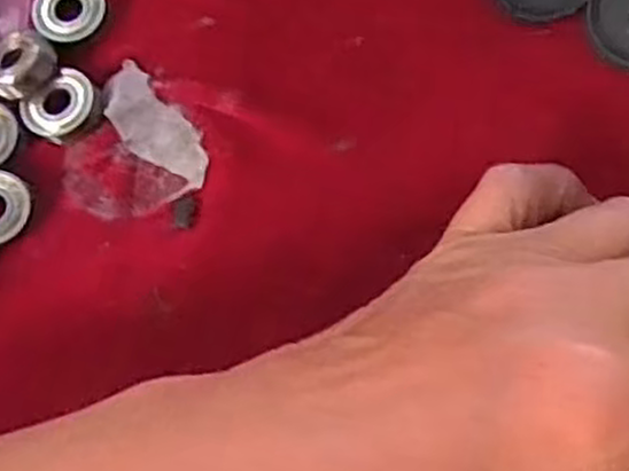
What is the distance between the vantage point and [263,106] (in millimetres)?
257

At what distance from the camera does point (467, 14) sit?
0.254 metres

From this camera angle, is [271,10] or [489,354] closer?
[489,354]

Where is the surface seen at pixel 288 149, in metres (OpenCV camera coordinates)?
(-0.007, -0.026, 0.255)

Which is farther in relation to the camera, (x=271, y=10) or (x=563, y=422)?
(x=271, y=10)

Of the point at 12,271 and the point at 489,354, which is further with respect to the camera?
the point at 12,271

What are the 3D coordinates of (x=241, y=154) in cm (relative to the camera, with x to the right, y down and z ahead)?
(-2.1, -2.4, 25.7)

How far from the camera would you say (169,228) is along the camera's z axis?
0.254 meters

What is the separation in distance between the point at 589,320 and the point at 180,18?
0.166 metres

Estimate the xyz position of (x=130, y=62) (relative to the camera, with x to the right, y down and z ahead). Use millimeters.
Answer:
(-55, -53, 266)

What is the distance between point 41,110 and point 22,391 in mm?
80

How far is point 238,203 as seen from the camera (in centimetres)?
25.5

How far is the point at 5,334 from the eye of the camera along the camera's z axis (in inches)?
9.99

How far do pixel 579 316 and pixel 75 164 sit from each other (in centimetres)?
16.4

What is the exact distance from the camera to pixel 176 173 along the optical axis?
260mm

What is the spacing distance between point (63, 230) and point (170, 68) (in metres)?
0.057

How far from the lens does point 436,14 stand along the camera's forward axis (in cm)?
25.6

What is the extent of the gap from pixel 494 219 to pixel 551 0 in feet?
0.280

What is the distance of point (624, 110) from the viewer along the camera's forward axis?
0.786ft

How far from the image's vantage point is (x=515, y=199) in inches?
8.05

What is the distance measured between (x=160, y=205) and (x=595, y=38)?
138 mm
